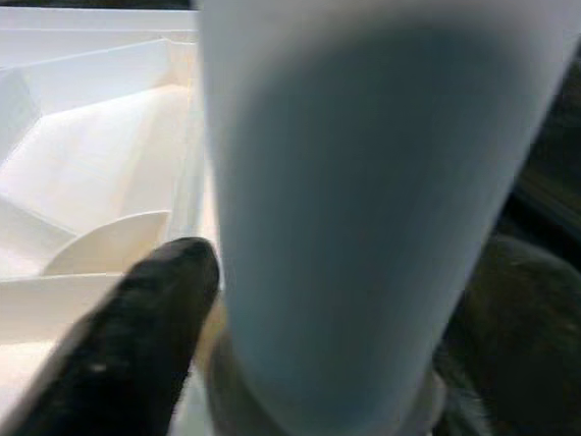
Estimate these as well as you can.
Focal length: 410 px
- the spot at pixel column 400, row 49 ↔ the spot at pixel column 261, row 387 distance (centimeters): 6.1
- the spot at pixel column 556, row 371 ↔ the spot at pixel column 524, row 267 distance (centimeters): 1.7
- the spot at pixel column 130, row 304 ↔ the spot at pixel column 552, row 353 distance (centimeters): 6.8
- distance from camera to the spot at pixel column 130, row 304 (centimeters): 6.6
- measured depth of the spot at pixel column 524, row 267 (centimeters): 6.8
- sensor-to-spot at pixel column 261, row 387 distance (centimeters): 7.2
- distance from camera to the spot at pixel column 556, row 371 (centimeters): 6.6
